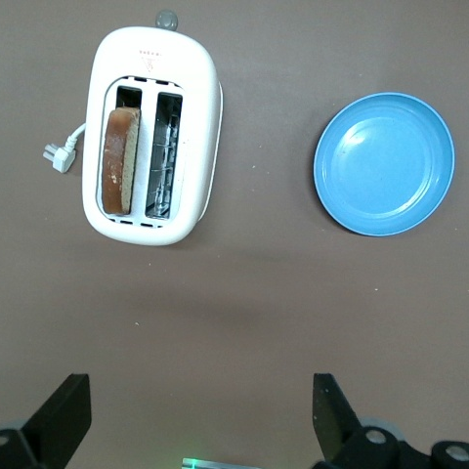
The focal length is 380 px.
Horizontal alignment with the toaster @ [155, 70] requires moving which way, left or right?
left
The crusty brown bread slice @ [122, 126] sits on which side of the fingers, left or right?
left
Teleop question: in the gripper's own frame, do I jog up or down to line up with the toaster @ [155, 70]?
up
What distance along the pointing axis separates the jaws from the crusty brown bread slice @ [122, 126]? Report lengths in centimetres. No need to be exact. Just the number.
19
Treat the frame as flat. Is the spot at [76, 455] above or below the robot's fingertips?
below
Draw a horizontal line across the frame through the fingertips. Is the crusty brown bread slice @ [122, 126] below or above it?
above
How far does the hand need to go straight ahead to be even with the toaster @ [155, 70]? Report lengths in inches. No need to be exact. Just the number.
9
